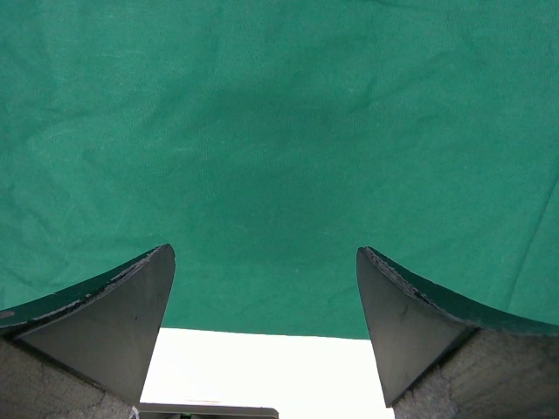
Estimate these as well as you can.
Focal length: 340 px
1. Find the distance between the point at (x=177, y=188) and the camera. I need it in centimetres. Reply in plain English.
The point at (x=177, y=188) appears at a camera distance of 28.1 cm.
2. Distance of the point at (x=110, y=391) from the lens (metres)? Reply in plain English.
The point at (x=110, y=391) is at a depth of 0.094 m.
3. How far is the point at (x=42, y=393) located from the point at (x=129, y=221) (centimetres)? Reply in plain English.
The segment joining the point at (x=42, y=393) and the point at (x=129, y=221) has a length of 23.5 cm.
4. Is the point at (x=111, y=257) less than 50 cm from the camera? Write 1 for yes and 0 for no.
1
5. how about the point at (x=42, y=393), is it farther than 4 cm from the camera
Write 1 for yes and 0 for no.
1
